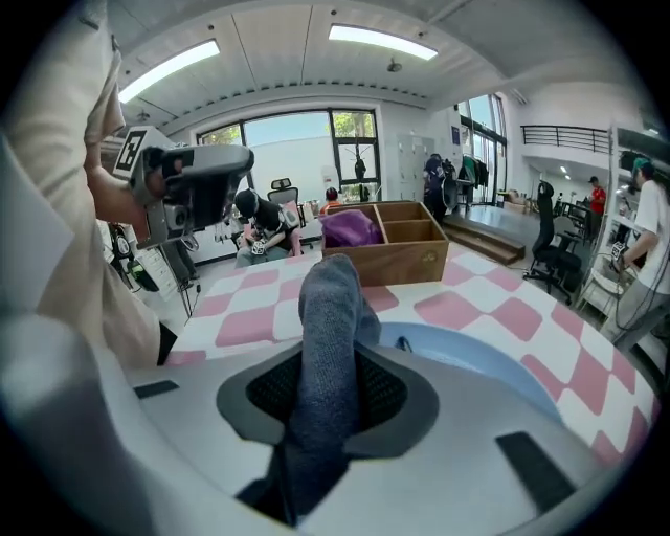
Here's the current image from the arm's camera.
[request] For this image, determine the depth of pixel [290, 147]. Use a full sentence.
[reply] Pixel [290, 147] appears at a camera distance of 2.60 meters.
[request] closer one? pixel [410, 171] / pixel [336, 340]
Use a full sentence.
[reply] Of pixel [336, 340] and pixel [410, 171], the one nearer the lens is pixel [336, 340].
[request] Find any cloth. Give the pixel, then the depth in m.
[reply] [326, 345], 0.08 meters
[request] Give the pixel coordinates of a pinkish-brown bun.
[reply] I can't tell, because I don't see any pinkish-brown bun.
